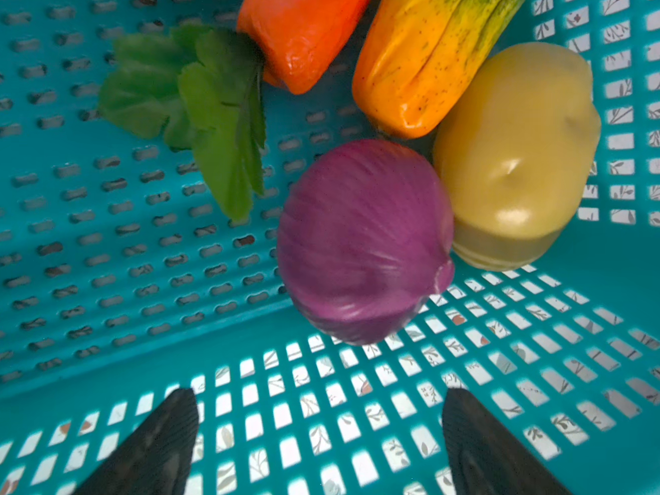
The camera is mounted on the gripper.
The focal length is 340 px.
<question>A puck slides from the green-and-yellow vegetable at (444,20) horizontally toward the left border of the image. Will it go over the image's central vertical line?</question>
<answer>yes</answer>
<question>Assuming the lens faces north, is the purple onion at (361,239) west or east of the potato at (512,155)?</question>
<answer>west</answer>
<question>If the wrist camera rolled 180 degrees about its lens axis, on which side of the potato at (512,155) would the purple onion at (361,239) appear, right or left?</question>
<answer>right</answer>
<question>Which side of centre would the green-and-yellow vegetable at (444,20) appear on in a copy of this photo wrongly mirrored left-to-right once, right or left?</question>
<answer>left</answer>
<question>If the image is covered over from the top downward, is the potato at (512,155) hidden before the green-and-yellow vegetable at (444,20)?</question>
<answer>no</answer>
